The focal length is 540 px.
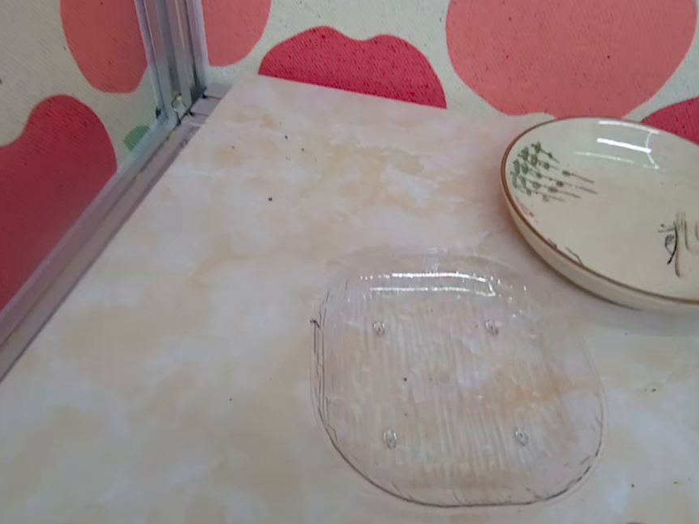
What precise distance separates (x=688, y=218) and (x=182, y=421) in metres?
0.356

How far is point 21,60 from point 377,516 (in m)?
0.329

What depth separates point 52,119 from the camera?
379mm

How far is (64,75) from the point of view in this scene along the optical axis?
1.253 ft

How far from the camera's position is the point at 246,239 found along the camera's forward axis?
0.354m

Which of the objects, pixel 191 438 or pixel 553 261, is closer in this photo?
pixel 191 438

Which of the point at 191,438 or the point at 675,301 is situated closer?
the point at 191,438

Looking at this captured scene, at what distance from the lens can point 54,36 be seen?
363 millimetres

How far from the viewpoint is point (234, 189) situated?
0.386 meters

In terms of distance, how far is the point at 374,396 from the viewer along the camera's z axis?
0.927 feet

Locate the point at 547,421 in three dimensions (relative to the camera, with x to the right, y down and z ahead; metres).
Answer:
(0.101, 0.076, 0.279)

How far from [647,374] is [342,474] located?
179mm

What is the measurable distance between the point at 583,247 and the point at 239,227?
0.763 ft

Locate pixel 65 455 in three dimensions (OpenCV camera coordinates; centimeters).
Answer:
(-13.2, 8.3, 25.4)

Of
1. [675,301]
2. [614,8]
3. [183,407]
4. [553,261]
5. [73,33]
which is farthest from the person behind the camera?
[614,8]

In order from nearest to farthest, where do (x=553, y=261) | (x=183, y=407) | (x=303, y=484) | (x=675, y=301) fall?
(x=303, y=484)
(x=183, y=407)
(x=675, y=301)
(x=553, y=261)

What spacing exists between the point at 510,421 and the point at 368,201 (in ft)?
0.567

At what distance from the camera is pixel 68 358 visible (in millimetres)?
287

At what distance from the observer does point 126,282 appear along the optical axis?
323 millimetres

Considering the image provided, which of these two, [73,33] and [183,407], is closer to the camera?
[183,407]

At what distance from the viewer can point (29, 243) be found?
0.381 metres

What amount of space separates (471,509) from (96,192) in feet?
1.206

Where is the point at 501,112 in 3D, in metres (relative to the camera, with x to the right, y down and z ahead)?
(0.137, -0.127, 0.482)
